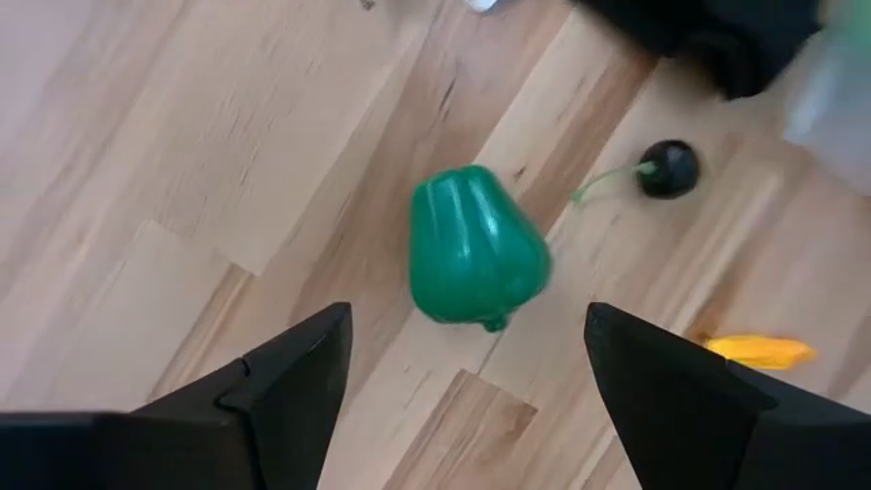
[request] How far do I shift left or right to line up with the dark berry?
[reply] 0.08 meters to the right
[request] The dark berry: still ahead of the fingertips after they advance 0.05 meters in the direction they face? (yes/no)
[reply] Yes
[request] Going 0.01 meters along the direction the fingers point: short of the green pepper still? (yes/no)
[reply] Yes
